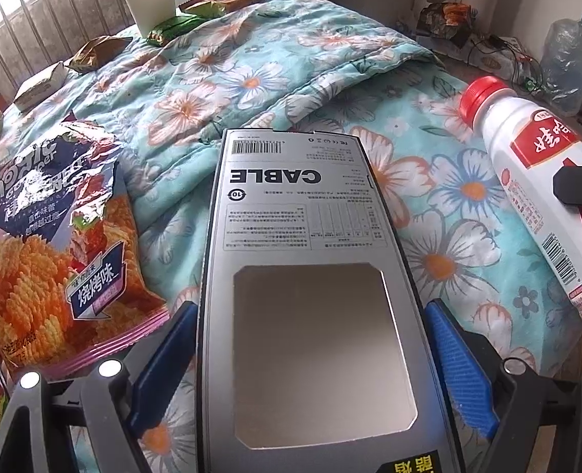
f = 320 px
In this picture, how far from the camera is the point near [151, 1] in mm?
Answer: 278 millimetres.
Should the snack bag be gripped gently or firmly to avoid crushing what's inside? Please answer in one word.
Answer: Gently
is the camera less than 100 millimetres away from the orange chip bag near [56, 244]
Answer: No.
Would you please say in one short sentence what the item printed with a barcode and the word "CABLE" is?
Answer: It is a package for a cable.
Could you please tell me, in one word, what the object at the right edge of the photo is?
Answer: Bottle
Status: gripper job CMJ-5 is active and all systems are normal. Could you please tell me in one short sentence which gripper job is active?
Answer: The active gripper job is CMJ-5.
